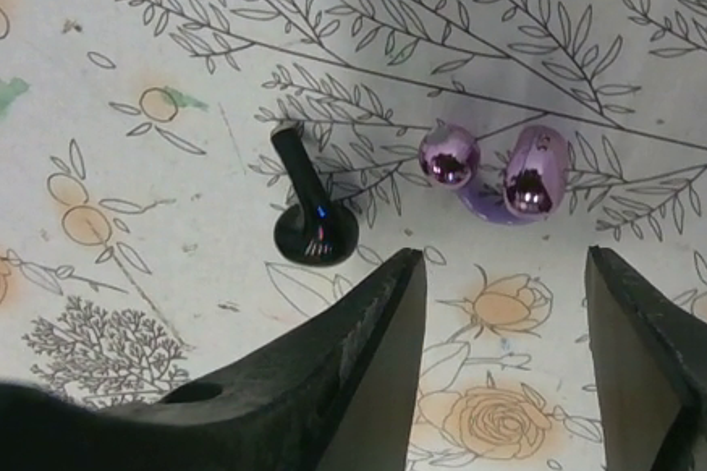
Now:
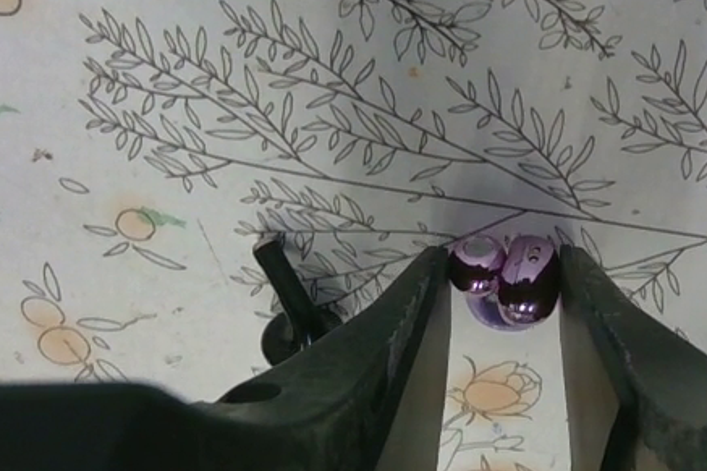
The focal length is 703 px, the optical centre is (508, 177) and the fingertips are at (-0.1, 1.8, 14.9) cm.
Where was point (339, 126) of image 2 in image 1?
[362, 11]
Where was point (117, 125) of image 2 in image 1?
out of view
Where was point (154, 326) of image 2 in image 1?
[173, 211]
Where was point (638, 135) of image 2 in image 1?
[668, 38]
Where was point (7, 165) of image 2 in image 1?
[38, 36]
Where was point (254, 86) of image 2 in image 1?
out of view
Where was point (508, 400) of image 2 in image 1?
[518, 315]
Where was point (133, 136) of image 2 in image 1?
[160, 11]
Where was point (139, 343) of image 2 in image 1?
[158, 228]
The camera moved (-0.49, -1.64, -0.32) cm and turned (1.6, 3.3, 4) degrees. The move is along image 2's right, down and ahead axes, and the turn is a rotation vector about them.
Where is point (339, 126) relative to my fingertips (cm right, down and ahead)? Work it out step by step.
Match in image 1: (362, 11)
Lens distortion: small
Corrected for the turn = (362, 11) rotated by (-1.6, -3.3, -4) degrees = (310, 41)
Shift in y = 41 − 126 = -85 px
Pixels from centre = 41 − 177 = -136 px
Depth = (focal length × move down − pixels from centre × move ahead) / shift = (703 × (-1.64) − (-136) × (-0.32)) / (-85) = (-1152.92 − 43.52) / (-85) = -1196.44 / (-85) = 14.1 cm
Right of the camera = (x − centre x) × depth / focal length = (339 − 508) × 14.1 / 703 = -3.4 cm
Down from the camera = (y − centre y) × depth / focal length = (126 − 177) × 14.1 / 703 = -1.0 cm
From the fingertips = (right, down, depth) − fingertips = (-3.4, -1.0, 14.1) − (-0.1, 1.8, 14.9) = (-3.3, -2.8, -0.8) cm
Between the fingers? no
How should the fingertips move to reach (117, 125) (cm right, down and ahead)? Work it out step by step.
Match in image 1: out of view, so can't triangulate
Estimated depth ≈ 14.2 cm
Right of the camera = (x − centre x) × depth / focal length = (117 − 508) × 14.2 / 703 = -7.9 cm
Down from the camera = (y − centre y) × depth / focal length = (125 − 177) × 14.2 / 703 = -1.1 cm
From the fingertips = (right, down, depth) − fingertips = (-7.9, -1.1, 14.2) − (-0.1, 1.8, 14.9) = (-7.8, -2.9, -0.7) cm
Between the fingers? no
